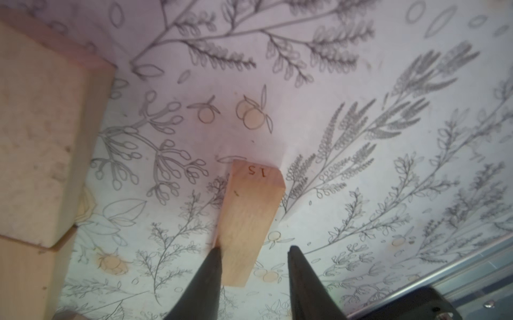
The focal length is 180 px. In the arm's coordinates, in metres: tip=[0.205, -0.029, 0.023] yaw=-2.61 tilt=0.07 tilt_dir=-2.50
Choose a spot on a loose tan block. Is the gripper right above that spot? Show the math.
Loose tan block: at (251, 221)
Going straight down, the gripper lands at: (254, 254)
Error right in the image ≈ -0.002 m
Error up in the image ≈ 0.023 m
Image right, in the arm's axes = (cos(yaw), sin(yaw)) = (cos(-2.61), sin(-2.61)) = (-0.862, -0.507)
Image up, in the arm's axes = (-sin(yaw), cos(yaw)) = (0.507, -0.862)
Move = error right × image right + error up × image up = -0.002 × (-0.862, -0.507) + 0.023 × (0.507, -0.862) = (0.013, -0.019) m
New position = tip + move = (0.205, -0.029) + (0.013, -0.019) = (0.218, -0.048) m
Distance to move = √(0.013² + (-0.019)²) = 0.023 m
Lined up (within 0.02 m)? 0.023 ≥ 0.02, so no
